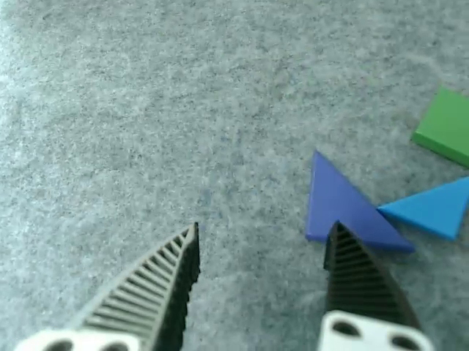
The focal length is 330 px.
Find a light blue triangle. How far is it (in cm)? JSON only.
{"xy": [435, 209], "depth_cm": 13.6}
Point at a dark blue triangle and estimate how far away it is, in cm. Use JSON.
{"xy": [340, 201], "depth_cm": 14.6}
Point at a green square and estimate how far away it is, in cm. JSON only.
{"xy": [446, 124], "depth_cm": 14.9}
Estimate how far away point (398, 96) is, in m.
0.17
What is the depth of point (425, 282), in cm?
13.8
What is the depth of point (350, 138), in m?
0.17
